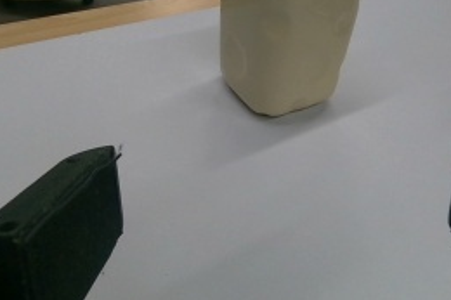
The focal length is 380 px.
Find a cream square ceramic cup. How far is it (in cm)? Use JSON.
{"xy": [290, 25], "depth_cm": 23.7}
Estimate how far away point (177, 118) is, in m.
0.289
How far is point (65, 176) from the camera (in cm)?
7.8
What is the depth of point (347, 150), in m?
0.277
